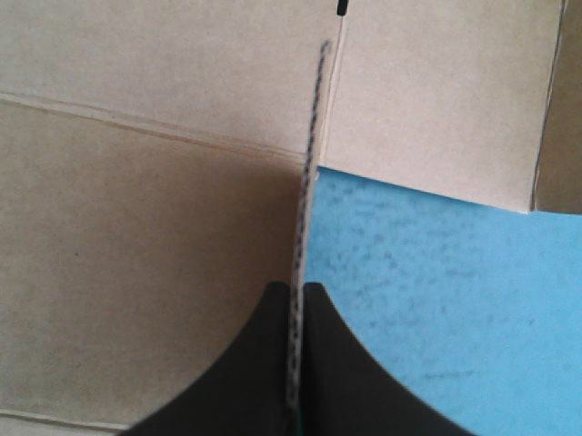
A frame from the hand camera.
distance from camera to point (340, 142) - 19.6 centimeters
viewer distance to point (144, 108) - 17.9 centimeters
point (260, 203) range from camera - 19.0 centimeters
point-to-point distance point (144, 108)–point (408, 216) - 12.4 centimeters
camera distance point (577, 291) minus point (255, 51) - 4.7 centimeters
point (408, 216) camera depth - 20.7 centimeters
